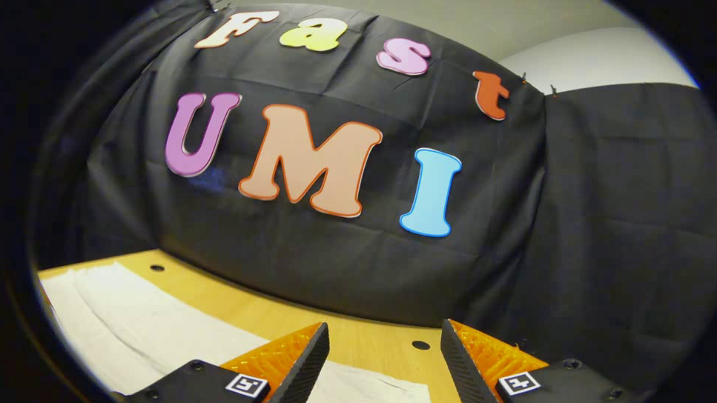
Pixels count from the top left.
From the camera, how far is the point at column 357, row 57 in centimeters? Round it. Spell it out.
Seventy centimetres
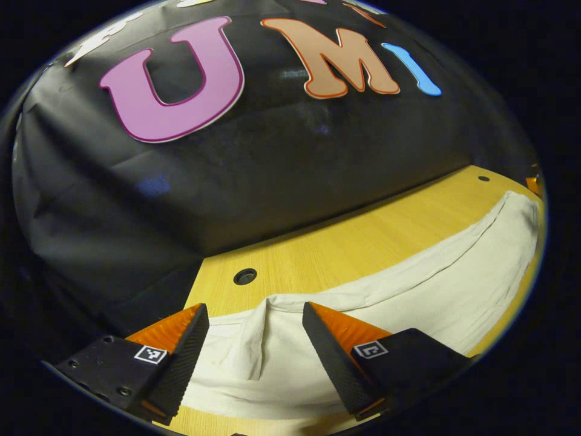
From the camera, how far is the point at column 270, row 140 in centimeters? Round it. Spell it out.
Thirty-six centimetres
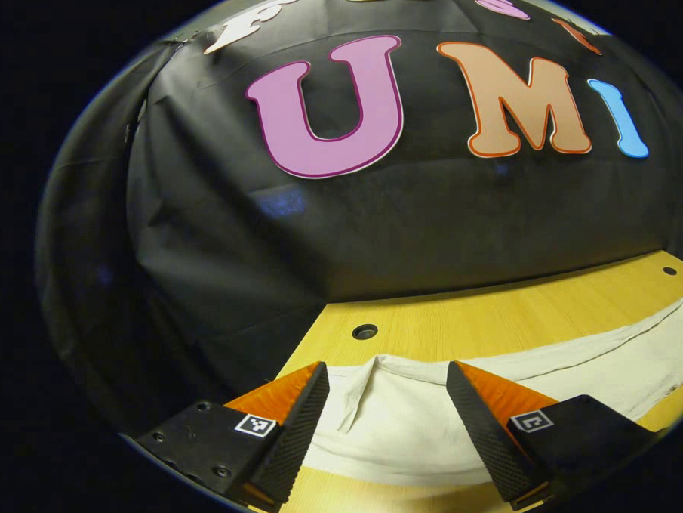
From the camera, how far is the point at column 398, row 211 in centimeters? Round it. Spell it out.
Forty-three centimetres
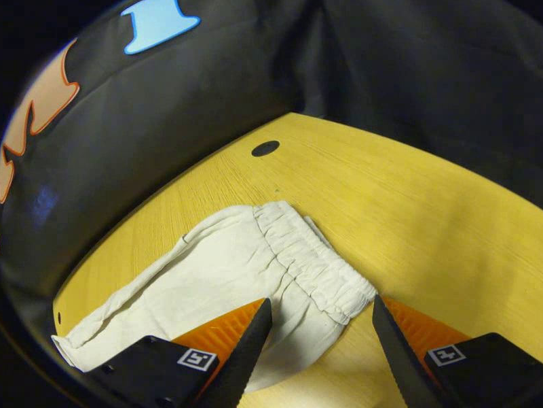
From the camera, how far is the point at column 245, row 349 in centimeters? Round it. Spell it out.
Eight centimetres
